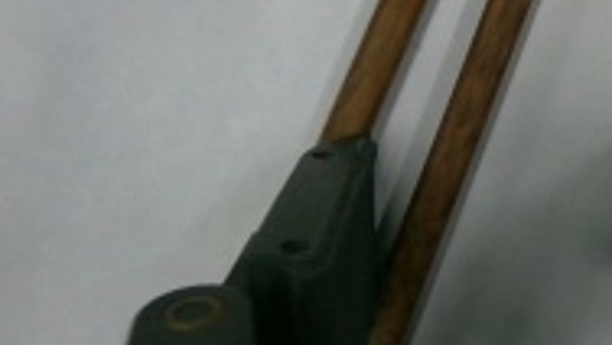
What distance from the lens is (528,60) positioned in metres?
0.102

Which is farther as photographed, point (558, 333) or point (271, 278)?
point (558, 333)

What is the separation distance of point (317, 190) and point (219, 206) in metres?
0.035

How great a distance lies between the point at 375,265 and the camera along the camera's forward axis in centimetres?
9.5

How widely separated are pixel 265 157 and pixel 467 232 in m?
0.033

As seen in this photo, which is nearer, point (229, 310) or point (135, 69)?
point (229, 310)

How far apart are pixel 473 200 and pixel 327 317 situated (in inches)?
1.73

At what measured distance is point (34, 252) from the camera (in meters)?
0.123

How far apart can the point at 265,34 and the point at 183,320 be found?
5.5 centimetres

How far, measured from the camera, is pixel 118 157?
0.118 metres

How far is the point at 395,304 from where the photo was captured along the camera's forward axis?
0.350ft

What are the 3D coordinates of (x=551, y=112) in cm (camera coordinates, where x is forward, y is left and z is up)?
(10.2, -3.7, 0.9)

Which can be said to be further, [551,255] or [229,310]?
[551,255]

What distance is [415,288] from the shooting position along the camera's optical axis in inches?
4.23

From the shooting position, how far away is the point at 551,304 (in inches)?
4.16

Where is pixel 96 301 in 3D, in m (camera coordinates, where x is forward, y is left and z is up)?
(0.122, 0.032, -0.020)

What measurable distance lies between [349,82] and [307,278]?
4.6cm

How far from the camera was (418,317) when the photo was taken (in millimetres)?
111

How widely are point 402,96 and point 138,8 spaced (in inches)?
1.67

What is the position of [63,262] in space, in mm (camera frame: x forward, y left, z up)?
(122, 37, -14)

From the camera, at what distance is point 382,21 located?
104mm
